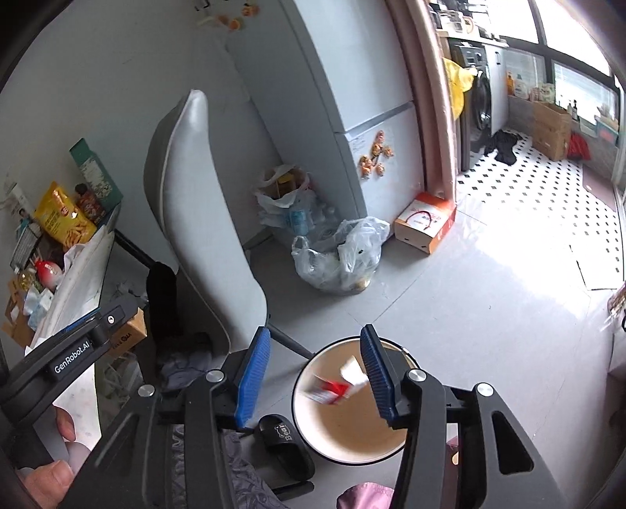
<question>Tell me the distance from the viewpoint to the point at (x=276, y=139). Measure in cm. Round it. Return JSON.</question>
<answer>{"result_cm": 101}</answer>
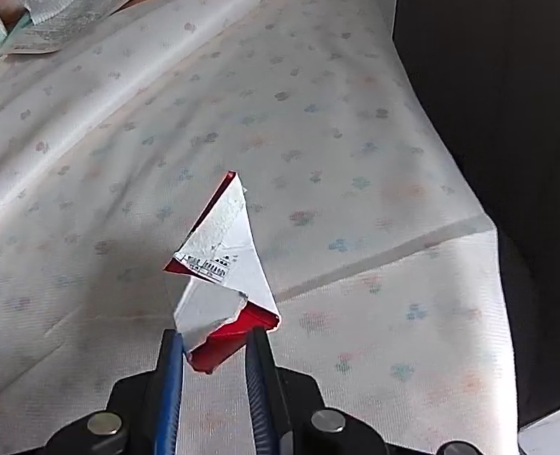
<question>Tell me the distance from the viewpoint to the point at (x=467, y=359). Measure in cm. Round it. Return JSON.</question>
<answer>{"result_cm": 14}</answer>
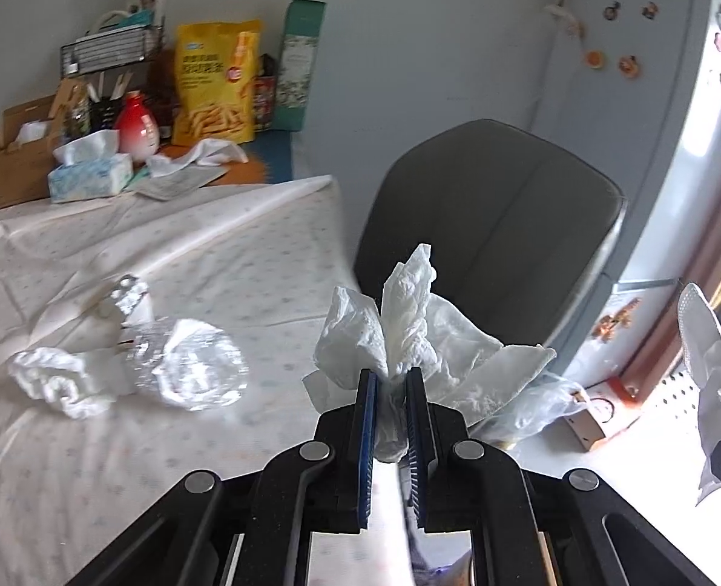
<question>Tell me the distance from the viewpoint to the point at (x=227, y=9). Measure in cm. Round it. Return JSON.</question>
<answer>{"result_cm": 72}</answer>
